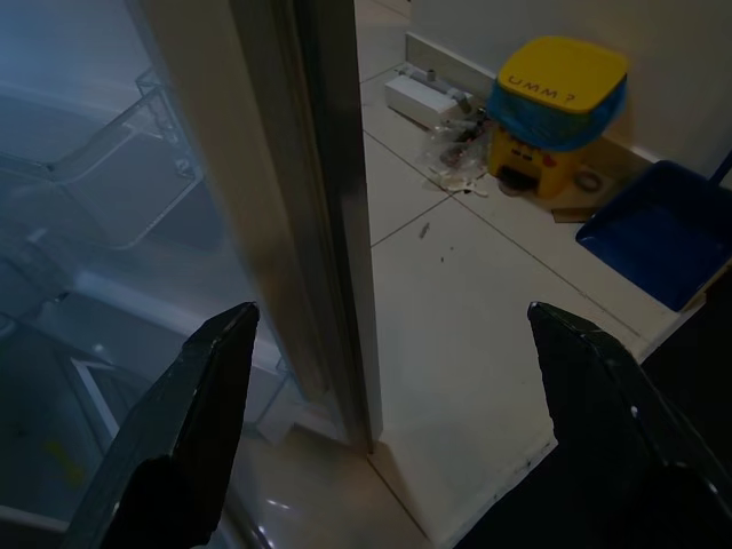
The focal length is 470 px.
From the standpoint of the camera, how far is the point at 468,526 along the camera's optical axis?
73.7 centimetres

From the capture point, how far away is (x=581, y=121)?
928 millimetres

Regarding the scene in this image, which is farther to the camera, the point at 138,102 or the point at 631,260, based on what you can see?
the point at 631,260

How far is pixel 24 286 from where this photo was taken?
0.584 m

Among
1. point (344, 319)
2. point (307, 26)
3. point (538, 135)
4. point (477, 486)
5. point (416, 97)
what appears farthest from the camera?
point (416, 97)

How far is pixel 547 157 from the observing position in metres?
1.036

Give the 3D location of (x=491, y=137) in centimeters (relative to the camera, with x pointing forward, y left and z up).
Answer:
(119.0, -31.4, 34.7)

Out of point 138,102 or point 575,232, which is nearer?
point 138,102

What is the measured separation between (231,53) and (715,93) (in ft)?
3.367

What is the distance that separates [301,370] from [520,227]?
2.587 ft

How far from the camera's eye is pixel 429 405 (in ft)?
2.797

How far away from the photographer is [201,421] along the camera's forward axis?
74 millimetres

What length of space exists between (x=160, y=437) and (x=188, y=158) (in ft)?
0.678

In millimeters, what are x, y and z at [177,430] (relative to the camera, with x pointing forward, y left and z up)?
(68, 28, -23)

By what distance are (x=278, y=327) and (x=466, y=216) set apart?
0.814m

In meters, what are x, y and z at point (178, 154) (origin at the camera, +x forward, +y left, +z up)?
(0.242, 0.098, 0.062)

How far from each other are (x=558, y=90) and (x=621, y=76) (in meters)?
0.133

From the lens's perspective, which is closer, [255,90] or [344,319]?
[255,90]

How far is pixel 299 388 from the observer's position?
1.566 ft

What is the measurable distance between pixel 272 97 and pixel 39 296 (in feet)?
1.811

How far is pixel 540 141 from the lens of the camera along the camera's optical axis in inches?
39.14

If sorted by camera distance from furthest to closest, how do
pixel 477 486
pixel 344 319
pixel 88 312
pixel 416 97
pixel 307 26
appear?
pixel 416 97
pixel 477 486
pixel 88 312
pixel 344 319
pixel 307 26

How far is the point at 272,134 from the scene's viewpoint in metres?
0.238
